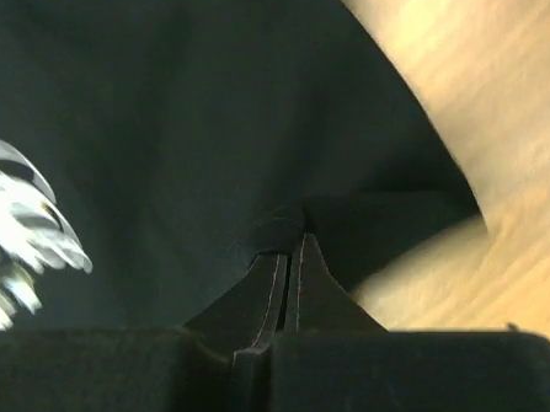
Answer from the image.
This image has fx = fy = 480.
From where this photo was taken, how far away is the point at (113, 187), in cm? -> 31.1 cm
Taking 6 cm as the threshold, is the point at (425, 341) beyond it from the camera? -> nope
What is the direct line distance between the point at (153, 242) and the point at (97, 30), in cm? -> 13.2 cm
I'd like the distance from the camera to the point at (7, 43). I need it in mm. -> 294 mm
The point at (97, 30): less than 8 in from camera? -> nope
